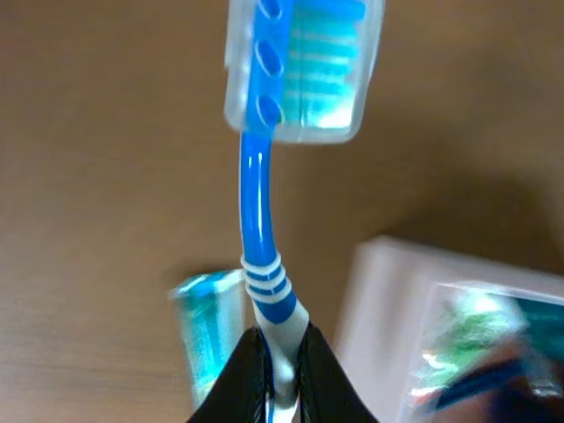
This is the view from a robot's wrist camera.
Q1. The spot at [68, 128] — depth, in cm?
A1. 22.1cm

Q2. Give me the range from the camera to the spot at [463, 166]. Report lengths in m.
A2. 0.259m

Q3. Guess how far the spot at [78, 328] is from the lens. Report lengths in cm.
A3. 23.2cm

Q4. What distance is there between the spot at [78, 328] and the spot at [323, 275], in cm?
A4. 15.6cm

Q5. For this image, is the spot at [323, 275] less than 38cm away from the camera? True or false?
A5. true

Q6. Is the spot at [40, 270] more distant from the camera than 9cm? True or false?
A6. true

